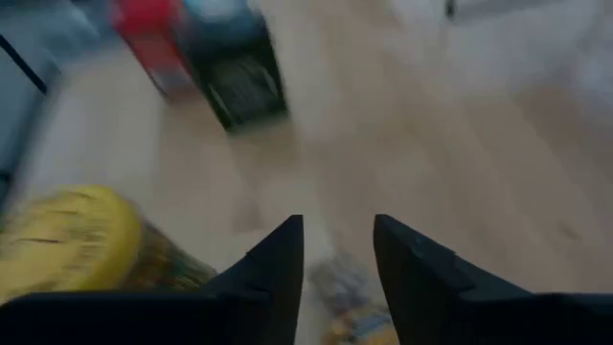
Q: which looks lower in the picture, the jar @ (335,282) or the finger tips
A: the jar @ (335,282)
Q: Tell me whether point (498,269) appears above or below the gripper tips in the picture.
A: below
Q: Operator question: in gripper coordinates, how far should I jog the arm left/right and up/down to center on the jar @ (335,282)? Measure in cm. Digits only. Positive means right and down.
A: 0.5, 7.8
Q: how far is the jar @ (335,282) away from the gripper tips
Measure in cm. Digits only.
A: 10.3
